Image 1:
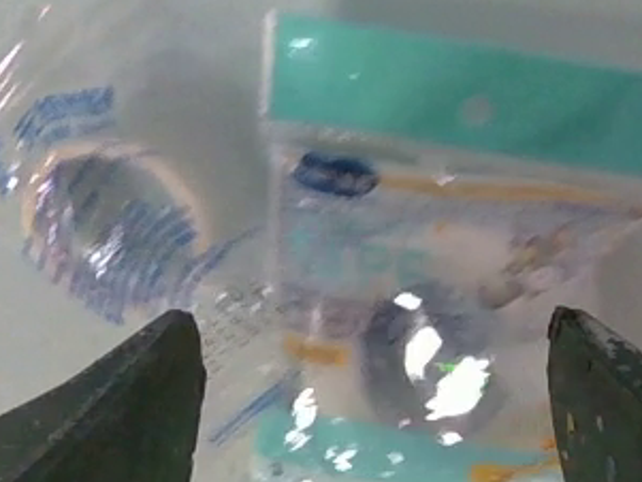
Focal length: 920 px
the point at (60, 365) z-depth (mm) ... 190
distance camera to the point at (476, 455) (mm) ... 186
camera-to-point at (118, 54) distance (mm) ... 177
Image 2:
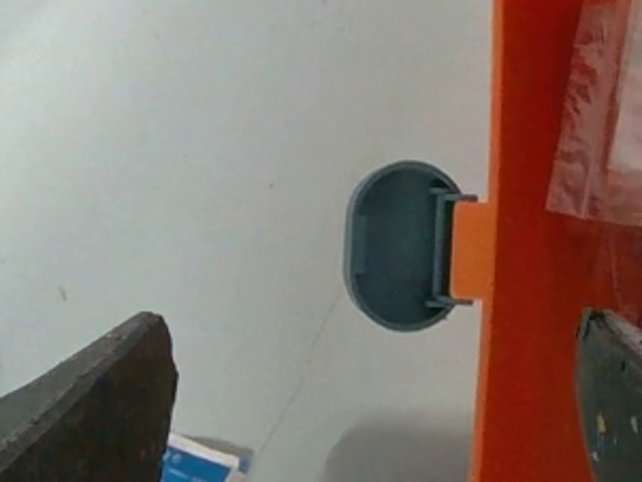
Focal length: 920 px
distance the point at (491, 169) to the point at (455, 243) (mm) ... 23
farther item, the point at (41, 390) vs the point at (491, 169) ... point at (491, 169)
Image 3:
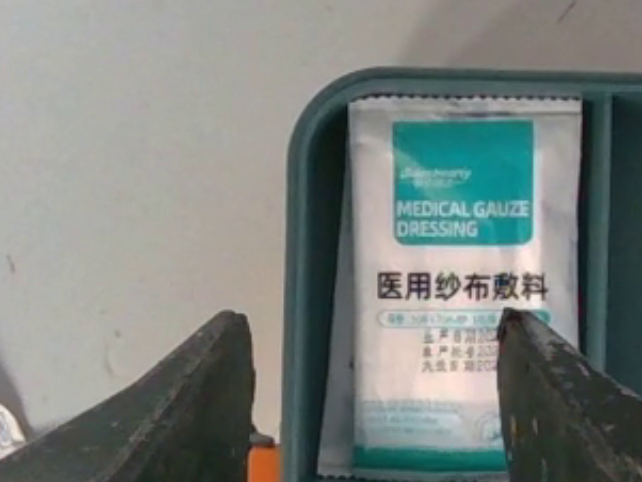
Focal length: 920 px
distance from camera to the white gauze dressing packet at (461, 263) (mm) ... 234
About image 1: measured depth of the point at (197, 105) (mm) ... 178
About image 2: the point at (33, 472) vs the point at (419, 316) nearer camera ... point at (33, 472)
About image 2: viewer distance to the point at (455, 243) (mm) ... 253
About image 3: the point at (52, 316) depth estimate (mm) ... 362
